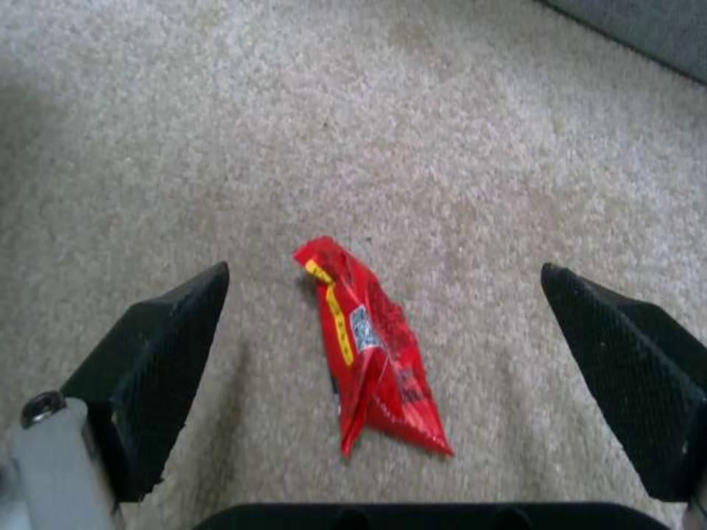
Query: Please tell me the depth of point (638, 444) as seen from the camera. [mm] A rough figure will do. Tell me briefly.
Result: Maybe 82 mm.
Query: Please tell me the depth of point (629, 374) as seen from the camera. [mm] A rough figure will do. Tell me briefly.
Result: Maybe 84 mm.
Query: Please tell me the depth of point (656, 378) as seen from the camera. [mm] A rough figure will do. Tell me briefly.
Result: Maybe 77 mm.
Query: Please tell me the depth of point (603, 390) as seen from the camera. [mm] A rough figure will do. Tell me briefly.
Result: Maybe 93 mm.
